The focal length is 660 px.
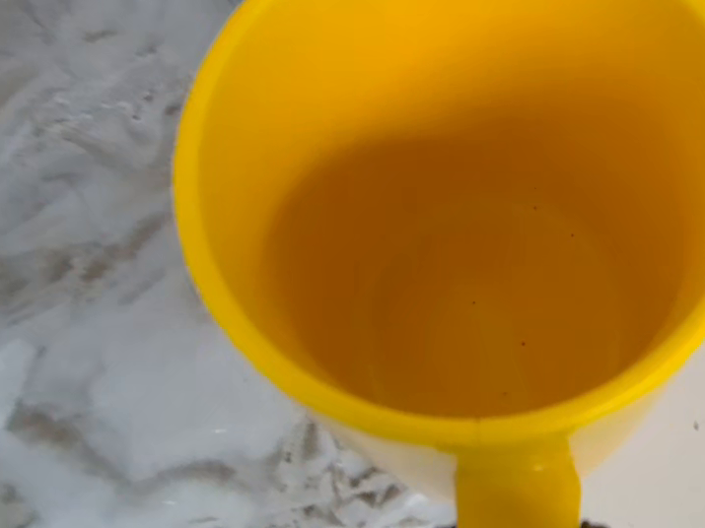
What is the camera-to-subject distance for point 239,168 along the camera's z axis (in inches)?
4.04

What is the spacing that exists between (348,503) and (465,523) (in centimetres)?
17.4

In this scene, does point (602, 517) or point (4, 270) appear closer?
point (602, 517)

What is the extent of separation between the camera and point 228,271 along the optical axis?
0.296 ft

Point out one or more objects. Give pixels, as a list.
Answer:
- yellow mug (465, 185)

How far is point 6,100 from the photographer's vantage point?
278 millimetres

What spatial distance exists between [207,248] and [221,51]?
28mm

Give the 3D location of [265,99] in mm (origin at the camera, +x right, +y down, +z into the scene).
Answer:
(-12, -24, 106)

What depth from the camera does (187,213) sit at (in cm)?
8.9

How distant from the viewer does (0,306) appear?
0.261m

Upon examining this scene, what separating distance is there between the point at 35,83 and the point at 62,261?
0.065m

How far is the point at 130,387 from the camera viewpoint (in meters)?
0.254

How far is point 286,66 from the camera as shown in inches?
4.22

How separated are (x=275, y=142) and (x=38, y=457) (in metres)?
0.177

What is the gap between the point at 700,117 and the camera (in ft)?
0.304

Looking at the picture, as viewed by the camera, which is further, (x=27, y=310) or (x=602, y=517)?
(x=27, y=310)

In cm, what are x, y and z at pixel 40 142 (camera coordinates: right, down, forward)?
(-10.6, -4.3, 27.4)
